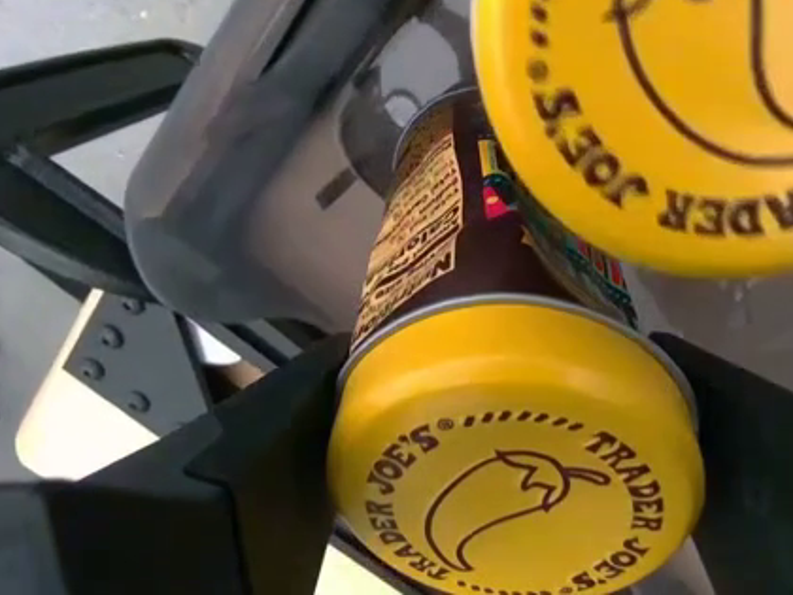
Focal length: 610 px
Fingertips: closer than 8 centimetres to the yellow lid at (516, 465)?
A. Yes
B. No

A. Yes

